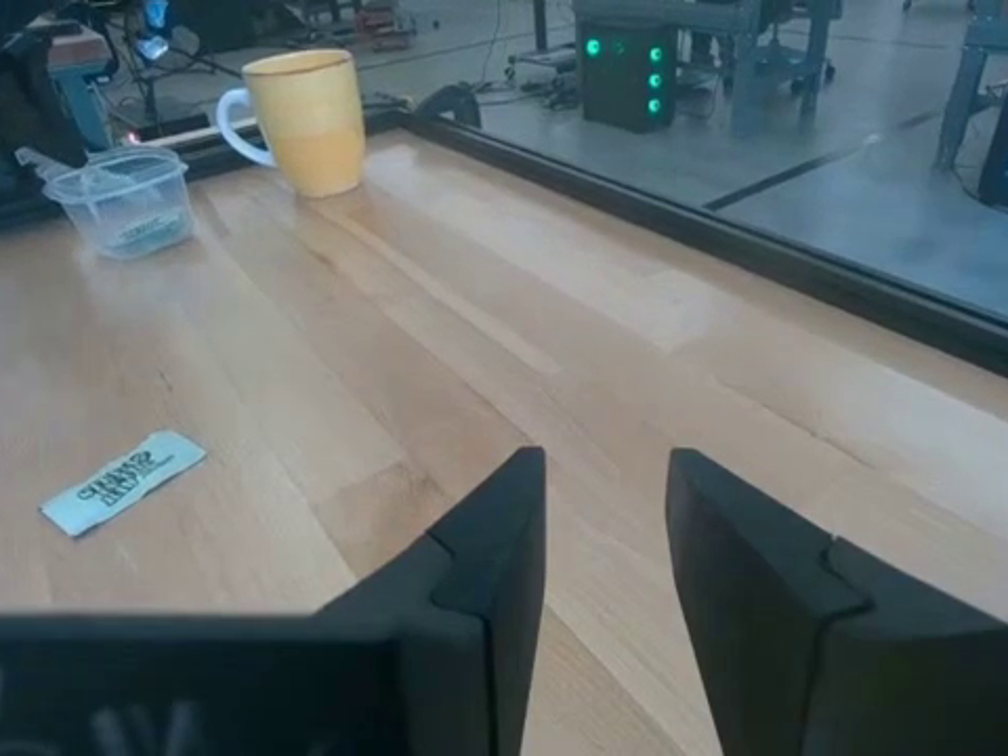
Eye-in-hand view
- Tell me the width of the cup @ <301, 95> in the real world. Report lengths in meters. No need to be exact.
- 0.12 meters
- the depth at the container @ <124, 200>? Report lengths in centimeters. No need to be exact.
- 48 centimeters
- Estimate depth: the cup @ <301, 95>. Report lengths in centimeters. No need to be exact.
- 52 centimeters
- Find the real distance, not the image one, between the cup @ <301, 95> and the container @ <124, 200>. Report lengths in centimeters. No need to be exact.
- 15 centimeters
